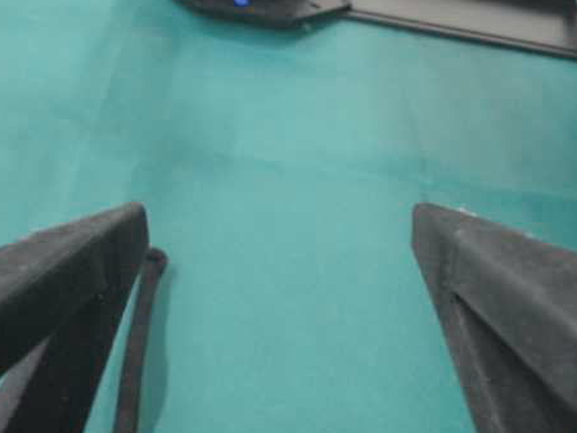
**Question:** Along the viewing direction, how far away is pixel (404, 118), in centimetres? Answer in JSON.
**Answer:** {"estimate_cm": 67.3}

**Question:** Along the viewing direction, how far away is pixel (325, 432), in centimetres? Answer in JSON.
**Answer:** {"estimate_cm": 42.0}

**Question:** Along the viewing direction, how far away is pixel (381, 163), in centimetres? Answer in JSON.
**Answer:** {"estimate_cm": 61.5}

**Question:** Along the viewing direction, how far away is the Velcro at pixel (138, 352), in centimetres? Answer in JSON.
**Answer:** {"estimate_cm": 42.1}

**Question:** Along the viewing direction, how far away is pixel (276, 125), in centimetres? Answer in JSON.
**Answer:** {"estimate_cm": 62.5}

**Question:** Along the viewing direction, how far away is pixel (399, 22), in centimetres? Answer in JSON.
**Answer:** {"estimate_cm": 79.2}

